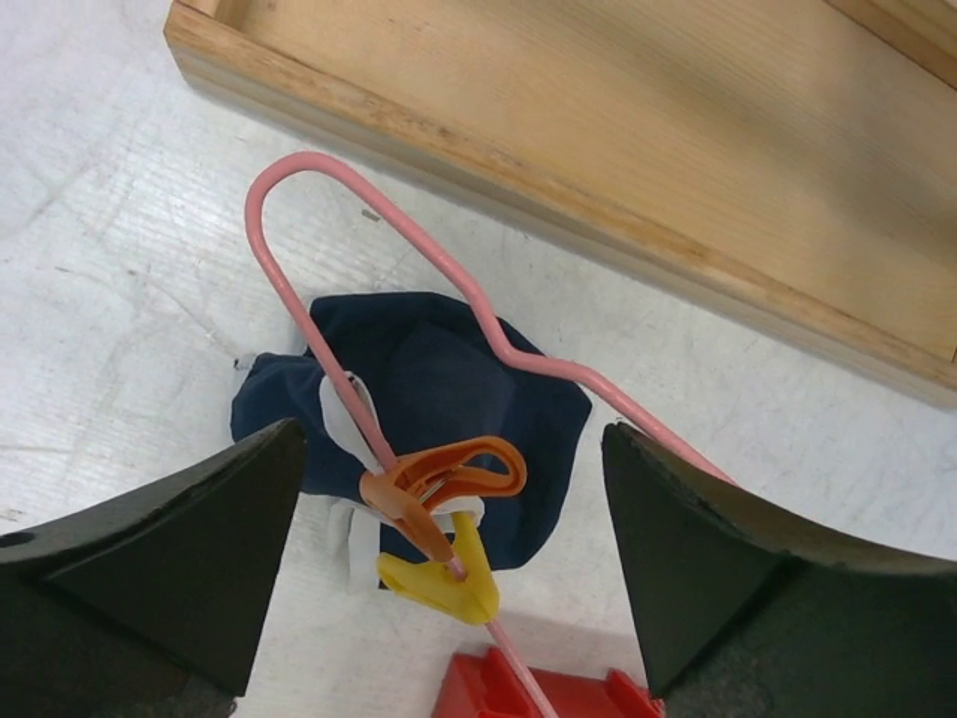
From the camera, how far is the orange clip near (x=429, y=477)? -> About 16.7 cm
gap between jaw tips and the yellow clip near (x=470, y=599)? -> About 5.7 cm
how far sideways is the orange clip near (x=429, y=477) from the tool tip -> Left 0.8 cm
